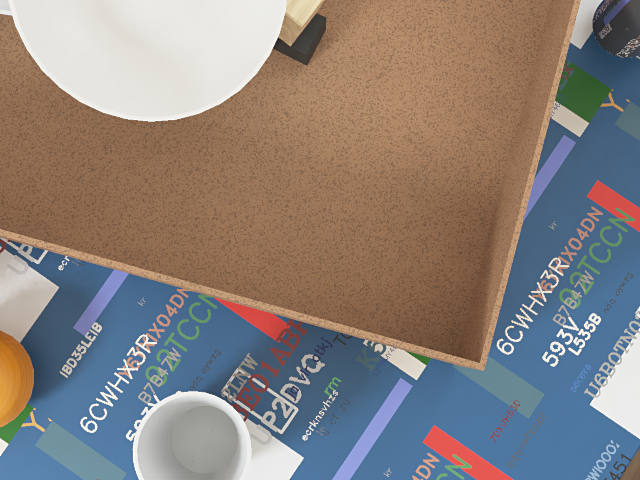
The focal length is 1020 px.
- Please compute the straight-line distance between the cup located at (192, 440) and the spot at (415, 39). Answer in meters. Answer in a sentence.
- The segment joining the cup located at (192, 440) and the spot at (415, 39) has a length of 0.359 metres.
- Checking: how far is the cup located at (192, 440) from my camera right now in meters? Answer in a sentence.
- In camera coordinates, the cup located at (192, 440) has a depth of 0.781 metres.
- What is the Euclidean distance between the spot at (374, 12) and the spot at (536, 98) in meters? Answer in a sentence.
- As the crow flies, the spot at (374, 12) to the spot at (536, 98) is 0.155 metres.
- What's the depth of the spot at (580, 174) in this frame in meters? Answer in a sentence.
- The spot at (580, 174) has a depth from the camera of 0.806 metres.
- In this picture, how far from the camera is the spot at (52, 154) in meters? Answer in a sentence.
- The spot at (52, 154) lies at roughly 0.803 metres from the camera.
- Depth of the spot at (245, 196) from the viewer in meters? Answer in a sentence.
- The depth of the spot at (245, 196) is 0.800 metres.
